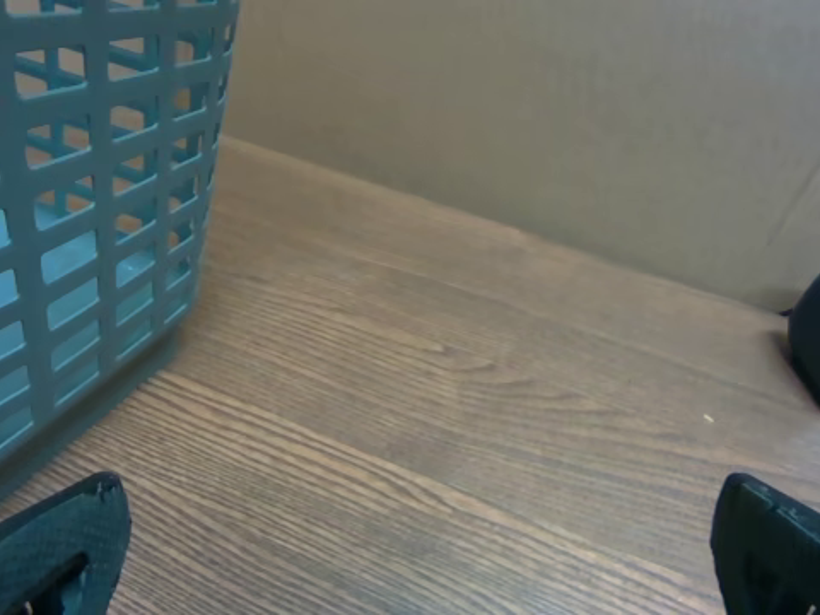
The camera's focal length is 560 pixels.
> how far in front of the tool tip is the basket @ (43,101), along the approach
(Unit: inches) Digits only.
4.4
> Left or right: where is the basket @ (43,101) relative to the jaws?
left
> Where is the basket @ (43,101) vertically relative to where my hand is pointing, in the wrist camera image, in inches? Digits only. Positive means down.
-2.2
